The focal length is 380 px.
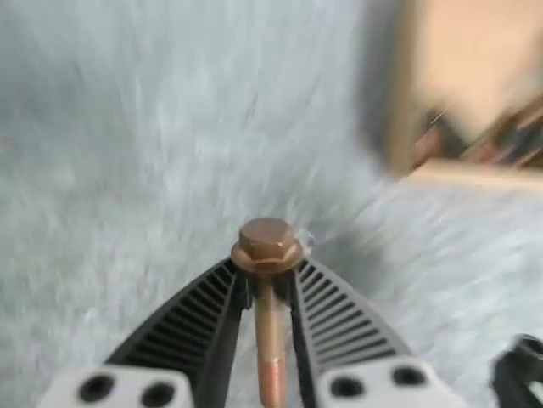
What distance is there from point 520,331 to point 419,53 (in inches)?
9.02

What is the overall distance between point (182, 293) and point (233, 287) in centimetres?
1.5

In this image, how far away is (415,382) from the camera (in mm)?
74

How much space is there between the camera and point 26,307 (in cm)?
25.7

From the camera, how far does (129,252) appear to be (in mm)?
265

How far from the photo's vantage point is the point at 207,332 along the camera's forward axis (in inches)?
3.71

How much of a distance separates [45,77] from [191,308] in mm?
228

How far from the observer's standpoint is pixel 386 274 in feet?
0.95

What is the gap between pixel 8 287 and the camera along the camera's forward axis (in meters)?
0.26

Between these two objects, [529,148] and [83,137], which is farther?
[529,148]

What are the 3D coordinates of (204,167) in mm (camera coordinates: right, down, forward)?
(-47, -26, 271)

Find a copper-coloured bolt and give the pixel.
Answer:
[266, 243]

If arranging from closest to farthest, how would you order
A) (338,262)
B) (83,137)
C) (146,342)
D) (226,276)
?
(146,342)
(226,276)
(83,137)
(338,262)

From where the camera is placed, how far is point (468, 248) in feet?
0.98

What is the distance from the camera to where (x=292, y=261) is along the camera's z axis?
0.386 ft

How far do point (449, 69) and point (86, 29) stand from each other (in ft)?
0.85

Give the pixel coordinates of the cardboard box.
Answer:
(405, 93)

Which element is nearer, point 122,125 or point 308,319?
point 308,319

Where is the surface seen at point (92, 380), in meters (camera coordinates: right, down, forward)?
(-0.034, 0.034, 0.073)
